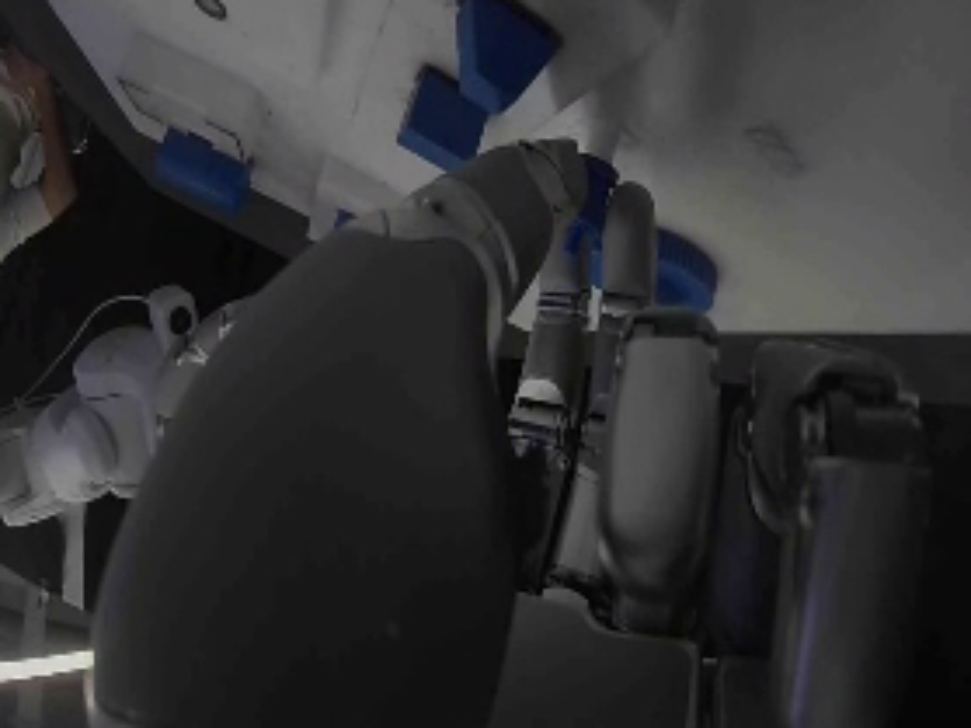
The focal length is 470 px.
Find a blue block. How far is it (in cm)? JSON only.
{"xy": [502, 47], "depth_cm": 9.1}
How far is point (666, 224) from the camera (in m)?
0.164
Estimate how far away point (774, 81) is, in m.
0.087
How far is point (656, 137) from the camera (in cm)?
12.5
